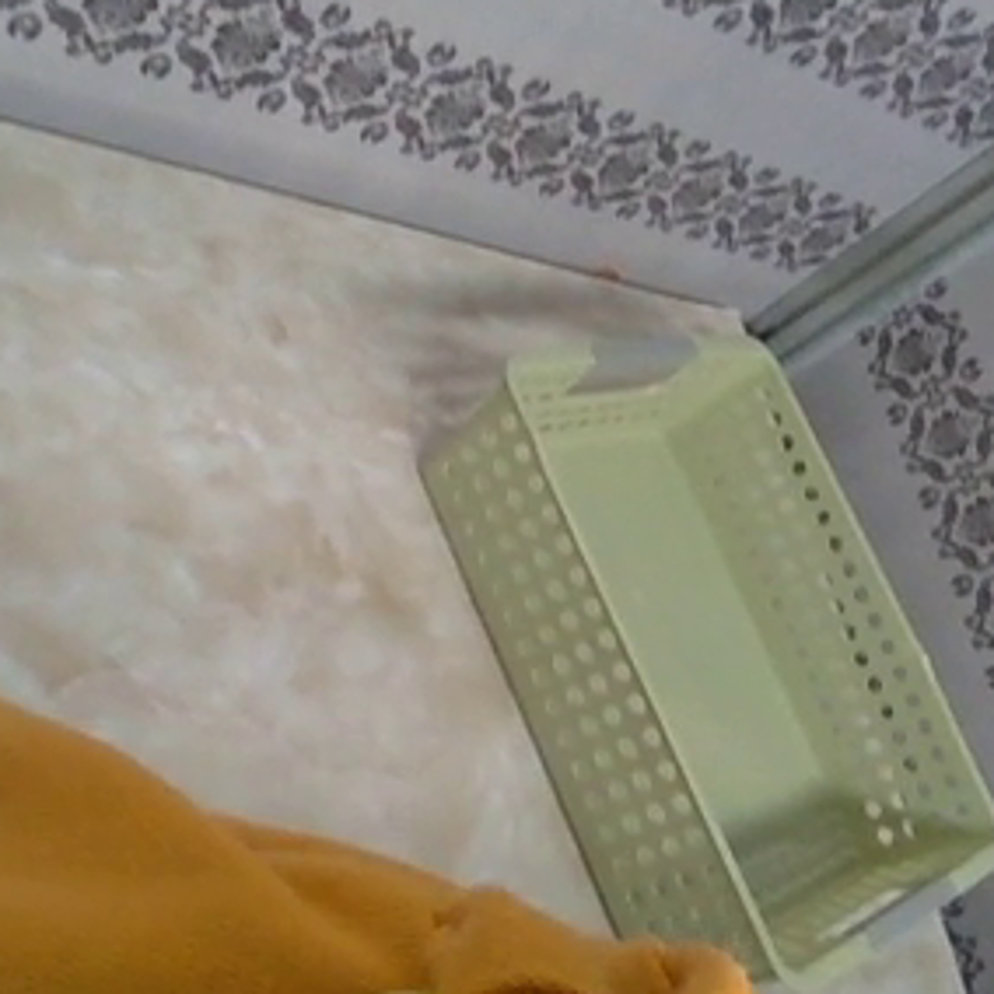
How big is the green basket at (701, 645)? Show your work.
Actual span ~ 29.1 cm
Opposite edges: (571, 356), (849, 964)
Span in the image = sqrt((849 - 571)**2 + (964 - 356)**2) = 669 px
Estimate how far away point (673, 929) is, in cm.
58.1
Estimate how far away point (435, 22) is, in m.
0.618
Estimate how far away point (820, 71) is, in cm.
71.3
